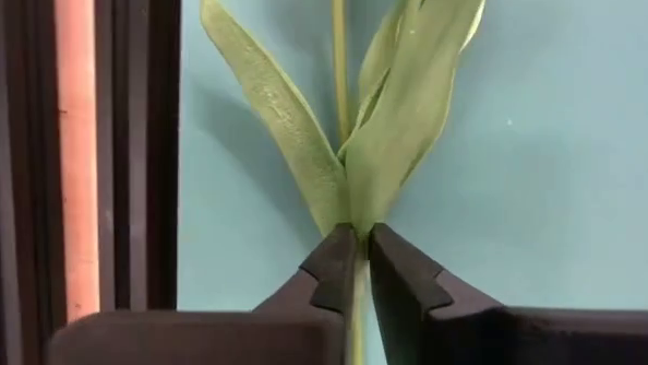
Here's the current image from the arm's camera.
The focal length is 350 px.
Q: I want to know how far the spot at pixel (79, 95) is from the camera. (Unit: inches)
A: It's roughly 5.5 in from the lens.
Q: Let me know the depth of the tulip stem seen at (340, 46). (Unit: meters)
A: It's about 0.107 m away.
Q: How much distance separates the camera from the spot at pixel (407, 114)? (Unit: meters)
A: Roughly 0.101 m from the viewpoint.
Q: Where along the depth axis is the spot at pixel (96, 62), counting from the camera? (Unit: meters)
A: Somewhere near 0.132 m.
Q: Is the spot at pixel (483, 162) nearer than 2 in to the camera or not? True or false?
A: False.
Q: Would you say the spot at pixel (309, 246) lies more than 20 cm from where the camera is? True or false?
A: False.
